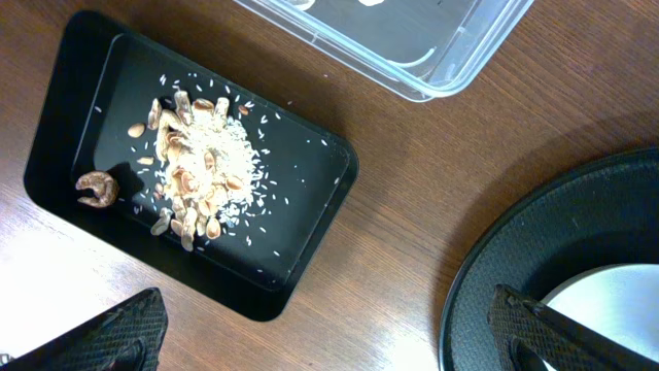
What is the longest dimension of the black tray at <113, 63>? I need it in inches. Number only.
10.6
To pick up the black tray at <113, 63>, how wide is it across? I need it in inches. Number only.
7.3
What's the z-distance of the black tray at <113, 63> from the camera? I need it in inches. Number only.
12.1
